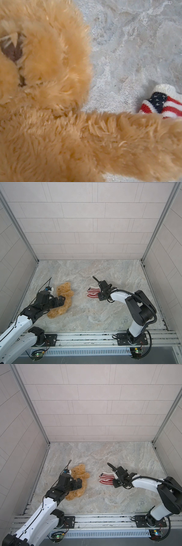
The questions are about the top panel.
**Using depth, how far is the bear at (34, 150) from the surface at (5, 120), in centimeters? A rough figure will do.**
It comes to 3 cm.

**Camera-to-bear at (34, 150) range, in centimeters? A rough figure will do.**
That's 11 cm.

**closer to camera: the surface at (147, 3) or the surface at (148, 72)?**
The surface at (148, 72) is in front.

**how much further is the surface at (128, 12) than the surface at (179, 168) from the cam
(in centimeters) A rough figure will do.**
I'd say 23 cm.

